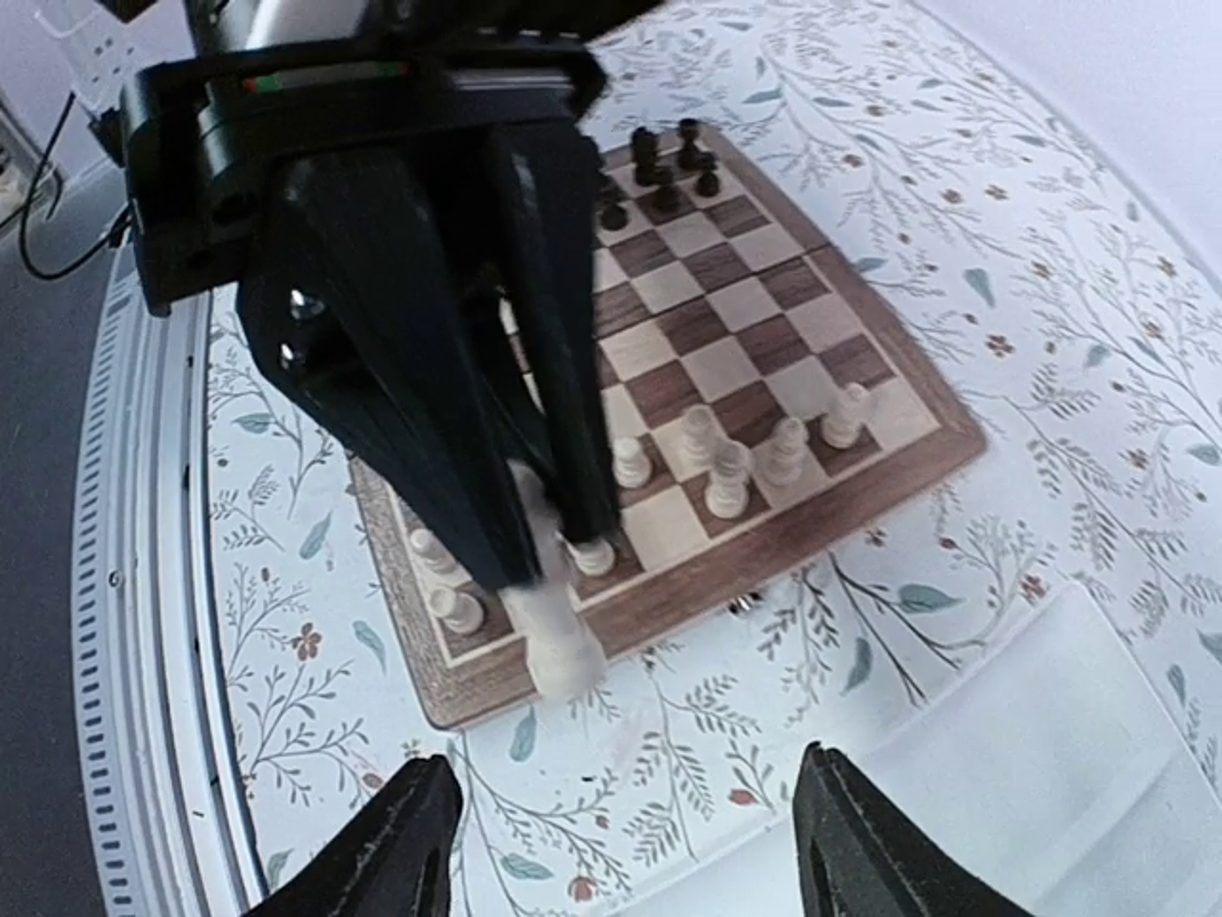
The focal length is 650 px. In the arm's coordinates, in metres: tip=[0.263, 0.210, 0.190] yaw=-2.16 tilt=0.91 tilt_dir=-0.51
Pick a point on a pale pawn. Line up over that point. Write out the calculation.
Pale pawn: pixel (842, 425)
Going straight down, the gripper lands at: (666, 766)
Offset right in the picture ~ 0.084 m
Offset up in the picture ~ 0.135 m
Picture right, in the arm's axes = (cos(yaw), sin(yaw)) = (cos(-2.16), sin(-2.16)) = (-0.556, -0.831)
Picture up, in the arm's axes = (-sin(yaw), cos(yaw)) = (0.831, -0.556)
Move = offset right * picture right + offset up * picture up = 0.084 * (-0.556, -0.831) + 0.135 * (0.831, -0.556) = (0.065, -0.145) m
Target = tip + move = (0.263, 0.210) + (0.065, -0.145) = (0.328, 0.065) m
Length of the move = sqrt(0.065**2 + (-0.145)**2) = 0.159 m
Lined up before the move (within 0.02 m)? 0.159 >= 0.02, so no
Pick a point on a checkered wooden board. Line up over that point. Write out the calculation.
Checkered wooden board: pixel (732, 310)
Going straight down, the gripper lands at: (666, 766)
Offset right in the picture ~ 0.046 m
Offset up in the picture ~ 0.216 m
Picture right, in the arm's axes = (cos(yaw), sin(yaw)) = (cos(-2.16), sin(-2.16)) = (-0.556, -0.831)
Picture up, in the arm's axes = (-sin(yaw), cos(yaw)) = (0.831, -0.556)
Move = offset right * picture right + offset up * picture up = 0.046 * (-0.556, -0.831) + 0.216 * (0.831, -0.556) = (0.154, -0.158) m
Target = tip + move = (0.263, 0.210) + (0.154, -0.158) = (0.417, 0.052) m
Length of the move = sqrt(0.154**2 + (-0.158)**2) = 0.221 m
Lined up before the move (within 0.02 m)? 0.221 >= 0.02, so no
